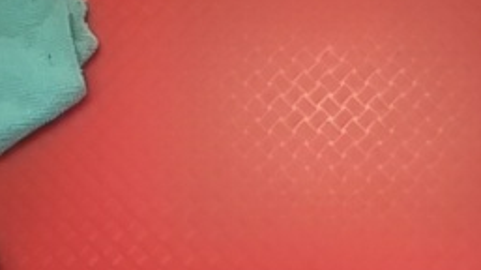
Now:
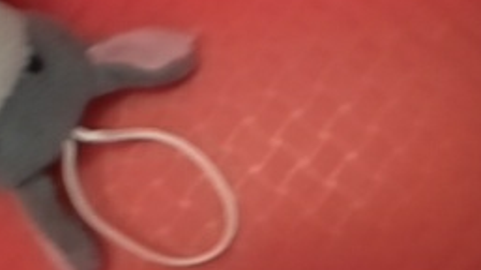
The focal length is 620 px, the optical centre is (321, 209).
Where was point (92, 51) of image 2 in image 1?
out of view
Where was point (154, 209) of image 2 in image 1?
out of view
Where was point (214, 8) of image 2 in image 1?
out of view
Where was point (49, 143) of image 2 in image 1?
out of view
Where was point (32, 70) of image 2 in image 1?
out of view
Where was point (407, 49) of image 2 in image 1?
out of view
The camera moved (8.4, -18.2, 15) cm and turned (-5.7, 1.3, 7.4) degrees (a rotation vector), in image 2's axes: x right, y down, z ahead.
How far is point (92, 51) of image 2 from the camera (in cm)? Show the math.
Same point in image 1: out of view, so can't triangulate
Estimated depth ≈ 13.6 cm
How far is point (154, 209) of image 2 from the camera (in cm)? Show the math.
Same point in image 1: out of view, so can't triangulate
Estimated depth ≈ 14.7 cm
